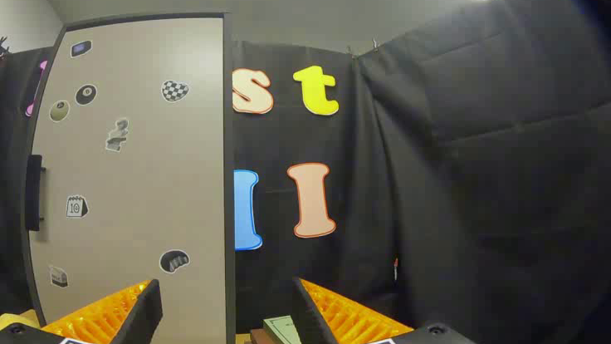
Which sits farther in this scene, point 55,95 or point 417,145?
point 417,145

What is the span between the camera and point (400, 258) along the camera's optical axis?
33.05 inches

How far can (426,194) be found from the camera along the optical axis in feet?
2.696

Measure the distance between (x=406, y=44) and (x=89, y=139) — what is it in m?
1.109

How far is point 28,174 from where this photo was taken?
9.14 inches

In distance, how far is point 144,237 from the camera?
315mm

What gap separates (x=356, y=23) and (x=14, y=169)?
2.559m

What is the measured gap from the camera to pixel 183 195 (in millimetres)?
348

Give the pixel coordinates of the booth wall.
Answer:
(483, 184)

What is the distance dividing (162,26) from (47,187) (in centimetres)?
39.6

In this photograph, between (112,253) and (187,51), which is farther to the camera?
(187,51)

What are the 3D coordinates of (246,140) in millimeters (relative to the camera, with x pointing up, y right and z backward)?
(132, -218, -963)

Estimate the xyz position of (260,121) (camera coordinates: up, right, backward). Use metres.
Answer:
(0.221, -0.169, -1.002)

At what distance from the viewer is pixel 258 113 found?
39.49 inches

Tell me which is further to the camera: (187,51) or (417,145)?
(417,145)

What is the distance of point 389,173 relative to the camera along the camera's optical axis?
36.99 inches

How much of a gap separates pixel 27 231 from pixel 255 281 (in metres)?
0.791

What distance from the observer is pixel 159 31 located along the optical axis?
1.243 feet
